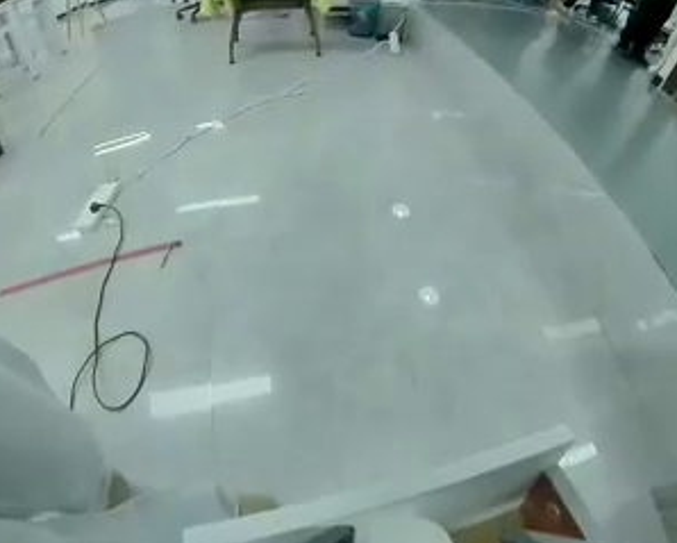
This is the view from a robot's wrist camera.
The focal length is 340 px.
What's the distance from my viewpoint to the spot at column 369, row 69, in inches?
Estimated at 79 in.
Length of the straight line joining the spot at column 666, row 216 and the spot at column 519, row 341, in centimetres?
Estimated: 66 cm.
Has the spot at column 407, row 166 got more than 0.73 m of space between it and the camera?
Yes
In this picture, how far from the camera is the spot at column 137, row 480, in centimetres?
I'd estimate 65 cm.
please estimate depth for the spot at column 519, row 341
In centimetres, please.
It's 81 cm away.
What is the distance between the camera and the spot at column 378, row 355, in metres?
Roughly 0.81 m.
